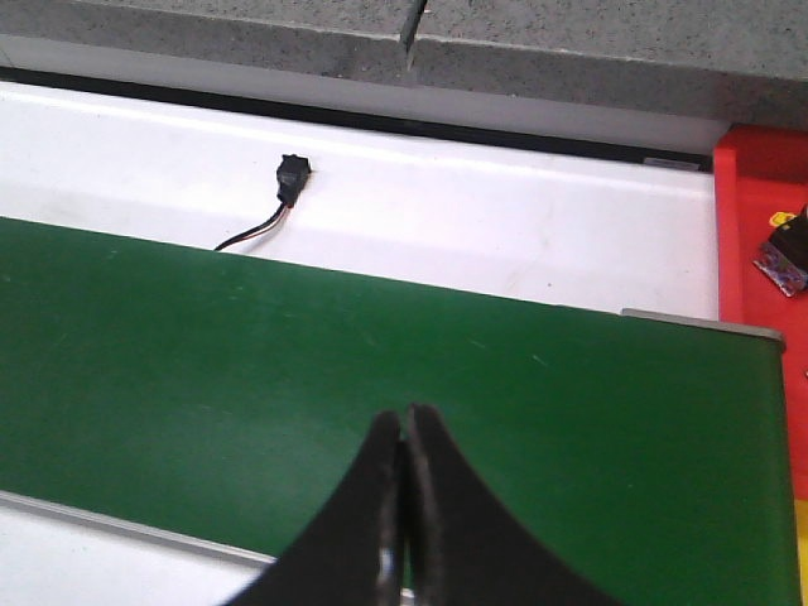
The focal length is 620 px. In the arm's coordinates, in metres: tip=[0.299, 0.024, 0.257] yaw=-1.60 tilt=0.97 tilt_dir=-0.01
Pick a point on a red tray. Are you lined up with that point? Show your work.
Red tray: pixel (761, 163)
Going straight down, the gripper lands at: (434, 604)
Offset right in the picture ≈ 0.236 m
Offset up in the picture ≈ 0.272 m
Picture right, in the arm's axes = (cos(yaw), sin(yaw)) = (cos(-1.60), sin(-1.60)) = (-0.029, -1.000)
Picture up, in the arm's axes = (-sin(yaw), cos(yaw)) = (1.000, -0.029)
Move = offset right · picture right + offset up · picture up = 0.236 · (-0.029, -1.000) + 0.272 · (1.000, -0.029) = (0.265, -0.244) m
Target = tip + move = (0.299, 0.024) + (0.265, -0.244) = (0.564, -0.220) m
Distance to move = √(0.265² + (-0.244)²) = 0.360 m
Lined up (within 0.02 m)? 0.360 ≥ 0.02, so no
